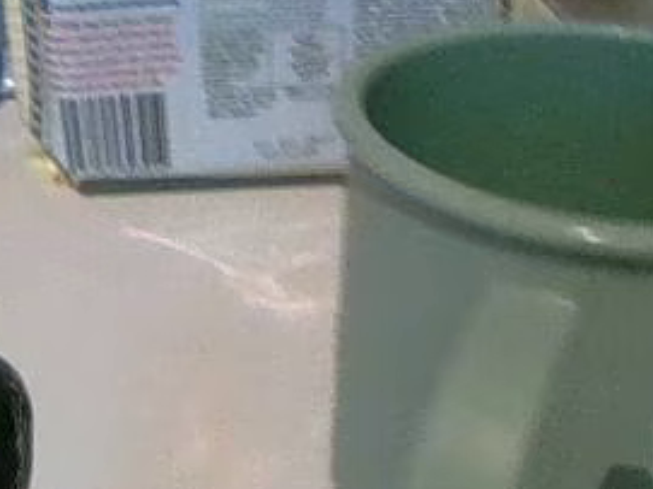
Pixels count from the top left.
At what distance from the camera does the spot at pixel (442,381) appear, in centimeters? Estimated at 12.9 cm.
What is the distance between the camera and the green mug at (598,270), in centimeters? It's about 11.5 cm away.
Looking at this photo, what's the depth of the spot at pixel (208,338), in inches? The camera is 9.1 in from the spot at pixel (208,338).
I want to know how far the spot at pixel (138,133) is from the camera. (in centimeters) Roughly 28.0 cm from the viewpoint.
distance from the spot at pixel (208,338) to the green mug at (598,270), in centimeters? My estimate is 13.1 cm.
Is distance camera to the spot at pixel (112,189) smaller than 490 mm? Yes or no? Yes.
